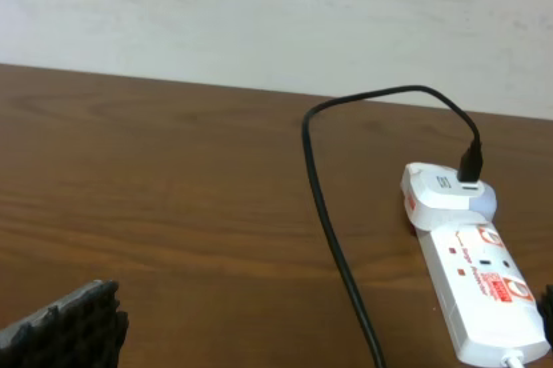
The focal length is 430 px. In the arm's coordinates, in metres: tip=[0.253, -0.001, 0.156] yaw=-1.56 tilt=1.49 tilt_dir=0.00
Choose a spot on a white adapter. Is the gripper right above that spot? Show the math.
White adapter: at (444, 194)
Going straight down, the gripper lands: below the image
Gap right in the image ≈ 0.112 m
Gap up in the image ≈ 0.232 m
Image right, in the arm's axes = (cos(yaw), sin(yaw)) = (cos(-1.56), sin(-1.56)) = (0.011, -1.000)
Image up, in the arm's axes = (-sin(yaw), cos(yaw)) = (1.000, 0.011)
Move = gap right * image right + gap up * image up = 0.112 * (0.011, -1.000) + 0.232 * (1.000, 0.011) = (0.233, -0.109) m
New position = tip + move = (0.253, -0.001) + (0.233, -0.109) = (0.486, -0.110) m
Length of the move = sqrt(0.233^2 + (-0.109)^2) = 0.257 m
Lined up (within 0.02 m)? 0.257 >= 0.02, so no
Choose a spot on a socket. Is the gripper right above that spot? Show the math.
Socket: at (473, 276)
Going straight down, the gripper lands: below the image
Gap right in the image ≈ 0.125 m
Gap up in the image ≈ 0.168 m
Image right, in the arm's axes = (cos(yaw), sin(yaw)) = (cos(-1.56), sin(-1.56)) = (0.011, -1.000)
Image up, in the arm's axes = (-sin(yaw), cos(yaw)) = (1.000, 0.011)
Move = gap right * image right + gap up * image up = 0.125 * (0.011, -1.000) + 0.168 * (1.000, 0.011) = (0.169, -0.123) m
New position = tip + move = (0.253, -0.001) + (0.169, -0.123) = (0.422, -0.124) m
Length of the move = sqrt(0.169^2 + (-0.123)^2) = 0.209 m
Lined up (within 0.02 m)? 0.209 >= 0.02, so no
